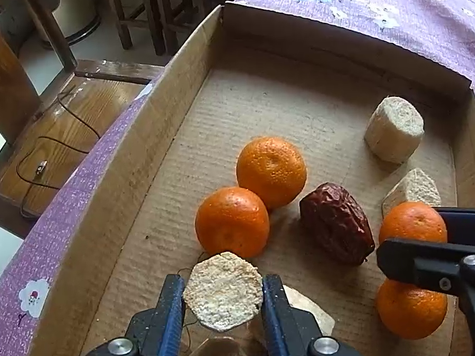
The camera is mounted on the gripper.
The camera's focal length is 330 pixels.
### What's nearer the camera in this picture, the mandarin at column 231, row 220 or the cardboard tray at column 255, row 72? Answer in JSON.
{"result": "mandarin"}

### Determine the distance from the cardboard tray at column 255, row 72 to the beige cut chunk at column 396, row 124. (Unit: mm) No need to be exact. Answer in JSON.
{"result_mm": 107}

### open gripper how much for the wrinkled red date at column 334, row 220? (Unit: mm) No need to be exact. Answer in JSON.
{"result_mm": 28}

